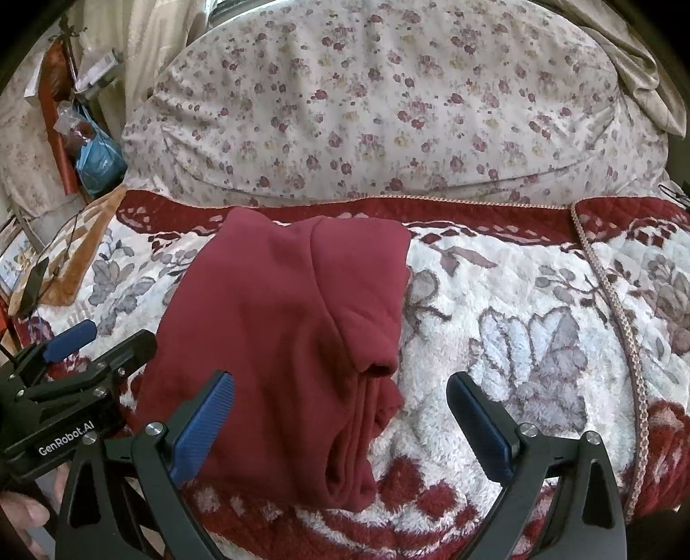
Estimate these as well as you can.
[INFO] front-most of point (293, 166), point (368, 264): Point (368, 264).
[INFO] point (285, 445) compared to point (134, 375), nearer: Point (285, 445).
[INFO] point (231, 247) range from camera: 21.9 centimetres.
